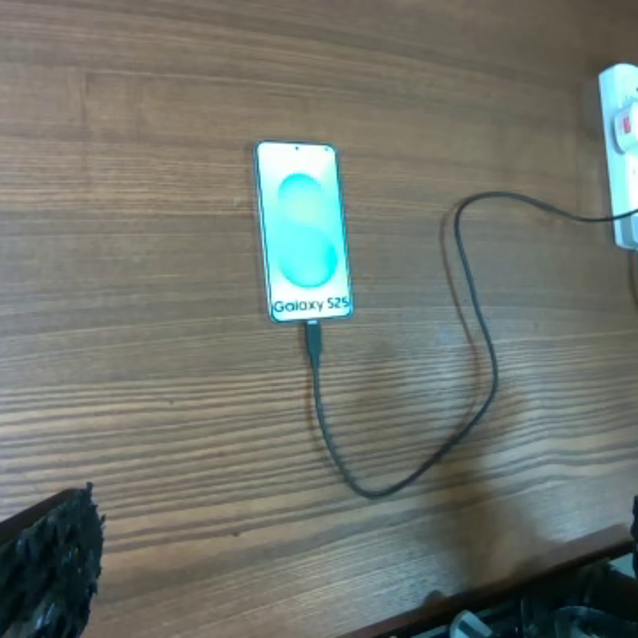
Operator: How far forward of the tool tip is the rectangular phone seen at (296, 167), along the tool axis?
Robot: Looks like 40.4 centimetres.
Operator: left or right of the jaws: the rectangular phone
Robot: Should be left.
